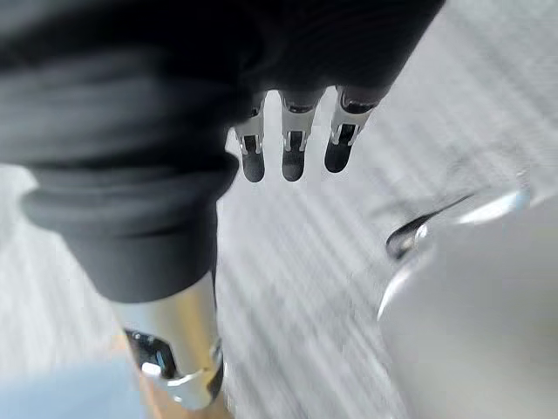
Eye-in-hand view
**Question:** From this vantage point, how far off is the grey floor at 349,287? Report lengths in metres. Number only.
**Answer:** 0.549

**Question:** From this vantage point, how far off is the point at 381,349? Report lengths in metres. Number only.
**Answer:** 0.512

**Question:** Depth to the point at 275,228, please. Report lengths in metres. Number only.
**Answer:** 0.628

